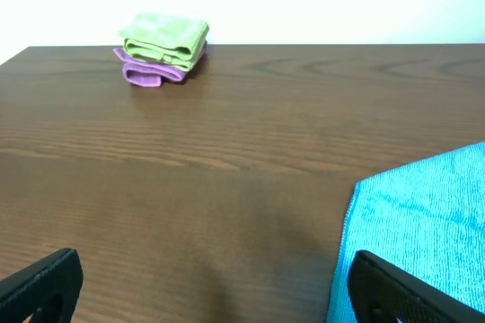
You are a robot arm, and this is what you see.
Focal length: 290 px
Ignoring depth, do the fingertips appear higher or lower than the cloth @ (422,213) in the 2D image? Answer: In the 2D image, the fingertips appear lower than the cloth @ (422,213).
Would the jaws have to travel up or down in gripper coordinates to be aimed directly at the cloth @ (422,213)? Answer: Move the gripper down.
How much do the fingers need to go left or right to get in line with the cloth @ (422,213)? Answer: 19.1 cm right, more or less.
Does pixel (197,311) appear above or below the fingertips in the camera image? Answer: In the camera image, pixel (197,311) is below the fingertips.
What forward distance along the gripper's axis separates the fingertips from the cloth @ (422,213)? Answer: Approximately 14.4 cm.
